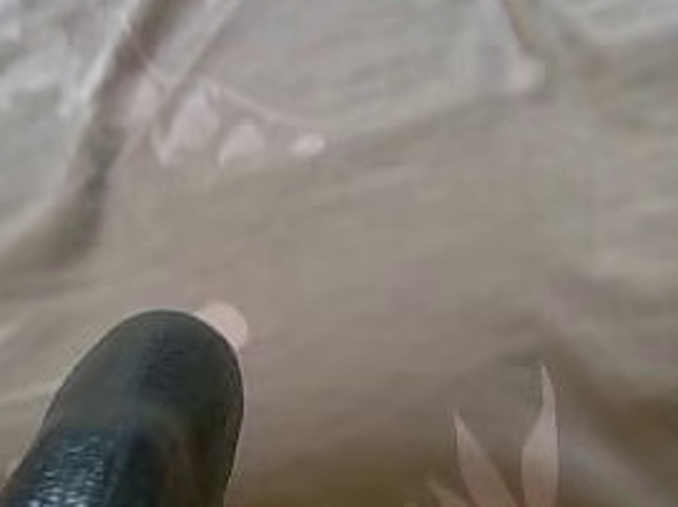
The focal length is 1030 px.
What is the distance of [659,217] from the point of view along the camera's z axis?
28.1cm

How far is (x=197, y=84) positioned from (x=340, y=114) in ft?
0.172

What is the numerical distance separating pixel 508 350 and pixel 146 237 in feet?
0.391

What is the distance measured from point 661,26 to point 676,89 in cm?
2.4

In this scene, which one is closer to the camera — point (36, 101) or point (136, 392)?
point (136, 392)

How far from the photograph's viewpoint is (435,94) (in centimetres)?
31.8

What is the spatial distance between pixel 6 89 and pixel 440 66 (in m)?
0.152

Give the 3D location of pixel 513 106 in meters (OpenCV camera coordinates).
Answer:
(0.053, -0.044, 0.309)

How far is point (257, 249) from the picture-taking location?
12.07 inches

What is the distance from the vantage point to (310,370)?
0.936ft

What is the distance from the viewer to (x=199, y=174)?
325 mm

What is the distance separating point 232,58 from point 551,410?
0.160 m

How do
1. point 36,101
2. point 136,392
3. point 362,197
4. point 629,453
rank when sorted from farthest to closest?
point 36,101, point 362,197, point 629,453, point 136,392

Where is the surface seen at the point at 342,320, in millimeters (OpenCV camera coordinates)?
(1, 19, 290)

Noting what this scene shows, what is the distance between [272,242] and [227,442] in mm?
208

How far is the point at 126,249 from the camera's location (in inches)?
12.53

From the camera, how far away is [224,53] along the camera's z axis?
345mm

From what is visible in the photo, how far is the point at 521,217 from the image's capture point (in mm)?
292

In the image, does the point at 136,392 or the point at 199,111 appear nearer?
the point at 136,392

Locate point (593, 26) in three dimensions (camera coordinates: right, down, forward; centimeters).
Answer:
(7.9, -7.0, 31.5)

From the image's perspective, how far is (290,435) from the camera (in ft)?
0.921

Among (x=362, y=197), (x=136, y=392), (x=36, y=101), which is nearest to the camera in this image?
(x=136, y=392)
